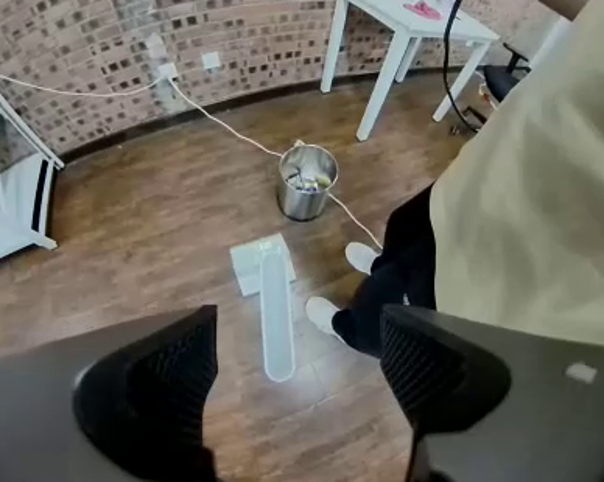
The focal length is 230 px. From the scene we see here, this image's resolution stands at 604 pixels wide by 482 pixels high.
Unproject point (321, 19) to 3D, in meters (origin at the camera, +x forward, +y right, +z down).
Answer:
(0.967, 0.116, -1.237)

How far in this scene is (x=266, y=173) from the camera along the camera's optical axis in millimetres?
1200

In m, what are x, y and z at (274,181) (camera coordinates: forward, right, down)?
(1.189, -0.142, -0.310)

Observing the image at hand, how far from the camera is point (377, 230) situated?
1153 millimetres

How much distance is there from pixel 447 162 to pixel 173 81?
5.773ft

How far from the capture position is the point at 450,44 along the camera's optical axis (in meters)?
1.438

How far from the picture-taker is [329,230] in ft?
3.702

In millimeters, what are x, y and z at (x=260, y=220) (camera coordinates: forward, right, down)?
(1113, -197, -98)

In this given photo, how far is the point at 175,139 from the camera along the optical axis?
1220 millimetres

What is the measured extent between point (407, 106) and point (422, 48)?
592 mm

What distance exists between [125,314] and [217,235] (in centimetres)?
55.4

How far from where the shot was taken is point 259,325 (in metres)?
0.965

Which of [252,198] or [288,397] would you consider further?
[252,198]

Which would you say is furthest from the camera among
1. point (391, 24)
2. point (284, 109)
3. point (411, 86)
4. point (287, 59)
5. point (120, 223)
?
point (411, 86)

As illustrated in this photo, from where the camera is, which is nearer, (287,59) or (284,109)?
(287,59)

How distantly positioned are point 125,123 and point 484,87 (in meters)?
3.237

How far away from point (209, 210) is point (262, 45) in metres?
0.959

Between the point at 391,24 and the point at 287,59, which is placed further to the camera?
the point at 287,59

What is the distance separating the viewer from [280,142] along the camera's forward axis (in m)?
1.281

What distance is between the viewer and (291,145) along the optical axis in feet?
4.205

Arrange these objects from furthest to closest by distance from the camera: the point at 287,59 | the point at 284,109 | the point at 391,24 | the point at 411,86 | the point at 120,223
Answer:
the point at 411,86
the point at 284,109
the point at 287,59
the point at 120,223
the point at 391,24

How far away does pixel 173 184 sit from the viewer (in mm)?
1127

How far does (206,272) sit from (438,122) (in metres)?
1.857
